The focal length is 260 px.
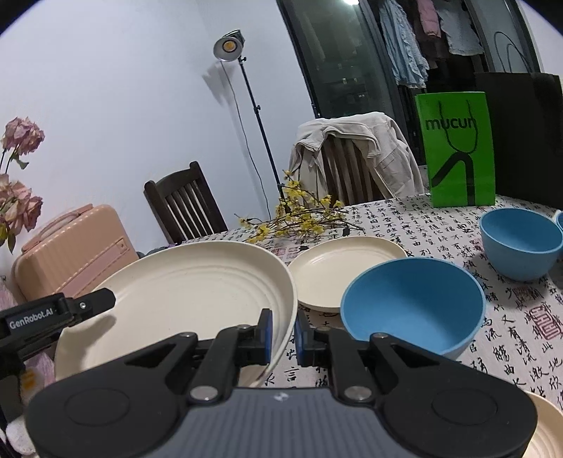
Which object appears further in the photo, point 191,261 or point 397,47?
point 397,47

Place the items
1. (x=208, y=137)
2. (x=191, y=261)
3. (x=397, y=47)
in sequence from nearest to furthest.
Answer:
(x=191, y=261)
(x=208, y=137)
(x=397, y=47)

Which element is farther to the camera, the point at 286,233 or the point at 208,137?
the point at 208,137

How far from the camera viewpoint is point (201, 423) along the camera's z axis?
45mm

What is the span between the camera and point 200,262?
0.759 ft

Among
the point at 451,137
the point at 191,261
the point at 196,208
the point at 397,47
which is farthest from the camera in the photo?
the point at 397,47

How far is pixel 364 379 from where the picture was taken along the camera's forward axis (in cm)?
6.1

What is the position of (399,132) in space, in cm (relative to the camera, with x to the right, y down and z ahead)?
(58.2, -60.5, 110.2)

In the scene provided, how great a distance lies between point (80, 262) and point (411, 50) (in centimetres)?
287.5

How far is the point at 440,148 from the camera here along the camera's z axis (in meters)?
0.485

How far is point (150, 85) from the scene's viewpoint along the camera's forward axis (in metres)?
0.925

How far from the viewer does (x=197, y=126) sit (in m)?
1.332

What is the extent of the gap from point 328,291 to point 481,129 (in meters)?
0.507

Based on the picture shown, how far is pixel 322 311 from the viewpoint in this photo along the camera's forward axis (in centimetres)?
37.1

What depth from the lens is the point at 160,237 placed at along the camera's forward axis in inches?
37.88

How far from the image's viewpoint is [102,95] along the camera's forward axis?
0.660 m

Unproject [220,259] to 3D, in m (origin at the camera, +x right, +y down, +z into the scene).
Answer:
(-0.054, 0.004, 0.227)

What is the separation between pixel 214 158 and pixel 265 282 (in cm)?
147.8

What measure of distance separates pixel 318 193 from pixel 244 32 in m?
1.382

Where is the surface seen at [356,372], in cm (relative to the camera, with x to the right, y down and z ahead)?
(2.0, 3.3, 6.5)

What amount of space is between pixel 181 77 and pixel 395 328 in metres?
1.601

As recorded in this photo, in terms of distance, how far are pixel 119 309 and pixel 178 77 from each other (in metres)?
1.487

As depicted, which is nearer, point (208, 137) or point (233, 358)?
point (233, 358)
